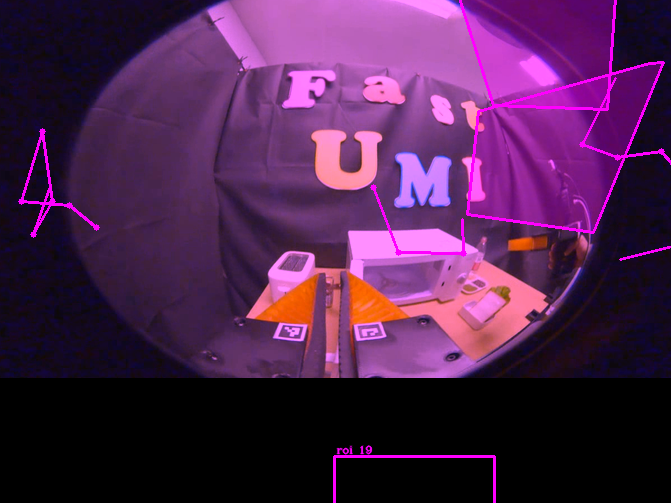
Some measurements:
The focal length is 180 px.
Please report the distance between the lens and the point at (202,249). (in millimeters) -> around 636 millimetres
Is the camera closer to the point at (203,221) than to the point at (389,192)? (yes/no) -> yes
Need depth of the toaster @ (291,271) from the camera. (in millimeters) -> around 510 millimetres
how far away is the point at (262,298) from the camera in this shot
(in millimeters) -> around 524 millimetres
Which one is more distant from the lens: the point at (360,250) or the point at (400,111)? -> the point at (400,111)
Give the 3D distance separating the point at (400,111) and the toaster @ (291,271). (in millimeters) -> around 1050 millimetres
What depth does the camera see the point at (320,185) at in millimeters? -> around 851 millimetres
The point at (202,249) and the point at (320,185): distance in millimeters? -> around 691 millimetres
